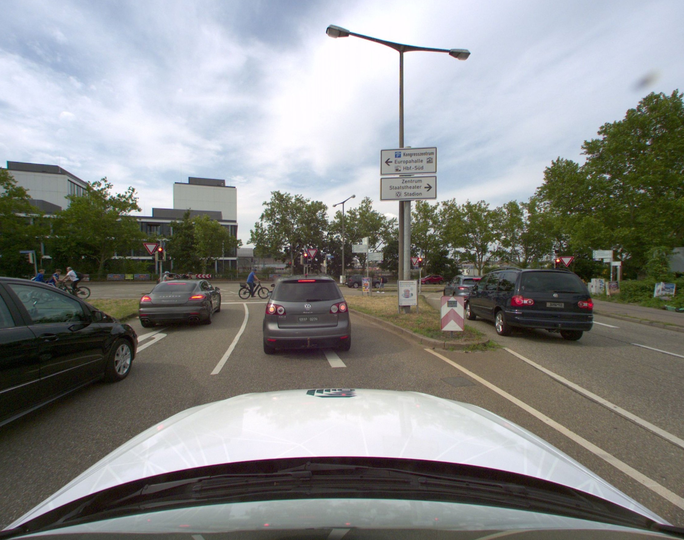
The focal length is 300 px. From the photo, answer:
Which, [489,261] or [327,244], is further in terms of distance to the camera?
[489,261]

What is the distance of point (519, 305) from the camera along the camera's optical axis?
7.14m

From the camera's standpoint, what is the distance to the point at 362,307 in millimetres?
11909

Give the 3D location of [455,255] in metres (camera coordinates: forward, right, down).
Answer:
(57.75, 21.48, -2.77)

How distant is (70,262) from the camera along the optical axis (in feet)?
113

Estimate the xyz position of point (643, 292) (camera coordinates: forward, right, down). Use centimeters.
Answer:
(1784, 1717, 128)

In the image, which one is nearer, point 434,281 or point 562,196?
point 562,196

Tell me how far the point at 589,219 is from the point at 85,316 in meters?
41.7

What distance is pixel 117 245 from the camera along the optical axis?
119ft

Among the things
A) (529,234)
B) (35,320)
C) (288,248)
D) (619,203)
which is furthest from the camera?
(529,234)

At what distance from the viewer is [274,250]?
42745mm

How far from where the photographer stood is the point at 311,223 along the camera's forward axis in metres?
42.8

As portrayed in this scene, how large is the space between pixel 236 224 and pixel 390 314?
5621 cm

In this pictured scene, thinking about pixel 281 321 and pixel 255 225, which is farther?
pixel 255 225

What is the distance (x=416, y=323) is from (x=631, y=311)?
40.7ft

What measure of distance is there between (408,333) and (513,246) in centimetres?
6317

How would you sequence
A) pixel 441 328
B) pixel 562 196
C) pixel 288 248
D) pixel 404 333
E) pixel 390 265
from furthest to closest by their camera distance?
1. pixel 390 265
2. pixel 288 248
3. pixel 562 196
4. pixel 404 333
5. pixel 441 328

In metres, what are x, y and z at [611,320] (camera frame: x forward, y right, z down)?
(11.87, 10.29, 1.91)

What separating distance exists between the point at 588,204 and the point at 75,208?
5723cm

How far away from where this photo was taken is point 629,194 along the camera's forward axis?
122 ft

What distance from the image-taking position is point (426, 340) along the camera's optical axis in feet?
21.5

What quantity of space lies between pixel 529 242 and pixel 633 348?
199 feet

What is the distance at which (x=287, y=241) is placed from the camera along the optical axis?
49233mm
